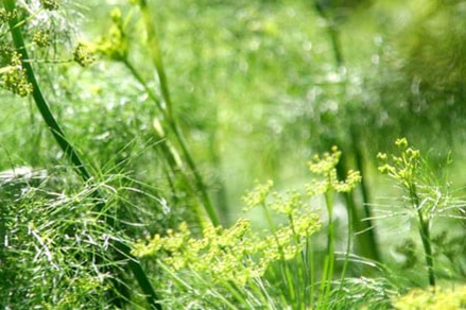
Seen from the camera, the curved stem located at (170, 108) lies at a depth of 21.6 inches.
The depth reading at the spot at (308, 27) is 29.2 inches.
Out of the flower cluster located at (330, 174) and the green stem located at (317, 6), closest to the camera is the flower cluster.
